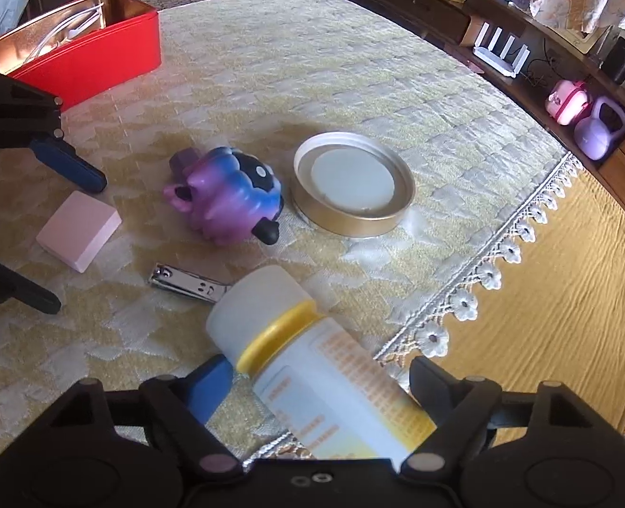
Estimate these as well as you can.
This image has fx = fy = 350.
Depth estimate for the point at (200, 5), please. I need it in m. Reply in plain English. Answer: The distance between the lens and the point at (200, 5) is 0.404 meters.
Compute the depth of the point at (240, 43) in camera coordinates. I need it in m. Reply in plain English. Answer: Seen from the camera, the point at (240, 43) lies at a depth of 0.334 meters.
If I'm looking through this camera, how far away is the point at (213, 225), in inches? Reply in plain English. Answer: Looking through the camera, the point at (213, 225) is about 6.5 inches away.
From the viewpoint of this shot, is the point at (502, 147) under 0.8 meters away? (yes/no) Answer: yes
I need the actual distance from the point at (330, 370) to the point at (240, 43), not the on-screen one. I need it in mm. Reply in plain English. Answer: distance from the point at (330, 370) to the point at (240, 43) is roughly 358 millimeters
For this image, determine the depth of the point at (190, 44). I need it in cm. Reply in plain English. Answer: The range from the camera to the point at (190, 44) is 32.4 centimeters.
